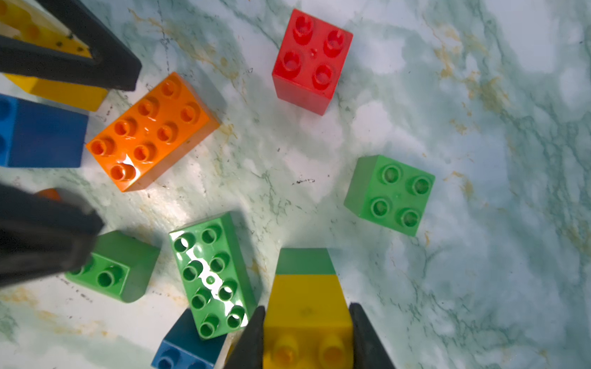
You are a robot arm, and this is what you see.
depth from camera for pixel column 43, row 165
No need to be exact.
5 inches

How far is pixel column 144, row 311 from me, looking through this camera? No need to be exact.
6 inches

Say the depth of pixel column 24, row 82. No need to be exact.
4 inches

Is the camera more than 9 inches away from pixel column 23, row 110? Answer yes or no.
no

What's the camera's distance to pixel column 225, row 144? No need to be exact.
6 inches

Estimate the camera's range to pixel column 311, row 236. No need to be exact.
6 inches

